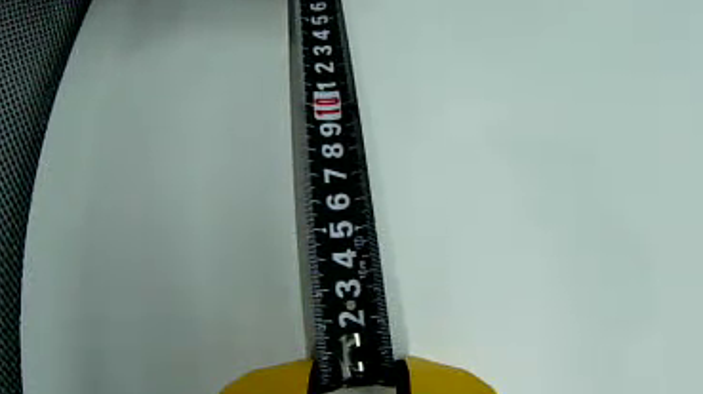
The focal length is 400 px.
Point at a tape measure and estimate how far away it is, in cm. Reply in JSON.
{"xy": [351, 341], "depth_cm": 10.8}
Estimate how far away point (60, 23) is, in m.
0.21
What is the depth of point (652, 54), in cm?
18.5
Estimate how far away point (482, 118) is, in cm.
16.7
